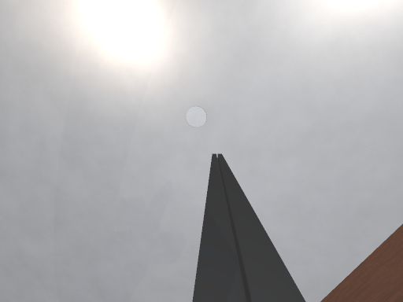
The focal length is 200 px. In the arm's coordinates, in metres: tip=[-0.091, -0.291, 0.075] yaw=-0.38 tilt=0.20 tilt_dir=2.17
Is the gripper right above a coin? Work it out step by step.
Coin: pixel (196, 116)
Where the gripper would land: (225, 128)
Error right in the picture ≈ -0.034 m
Error up in the picture ≈ 0.015 m
Picture right, in the arm's axes = (cos(yaw), sin(yaw)) = (cos(-0.38), sin(-0.38)) = (0.929, -0.371)
Picture up, in the arm's axes = (-sin(yaw), cos(yaw)) = (0.371, 0.929)
Move = error right × picture right + error up × picture up = -0.034 × (0.929, -0.371) + 0.015 × (0.371, 0.929) = (-0.026, 0.027) m
Goal = tip + move = (-0.091, -0.291) + (-0.026, 0.027) = (-0.117, -0.264) m
Length of the move = √((-0.026)² + 0.027²) = 0.037 m
Lined up (within 0.02 m)? 0.037 ≥ 0.02, so no
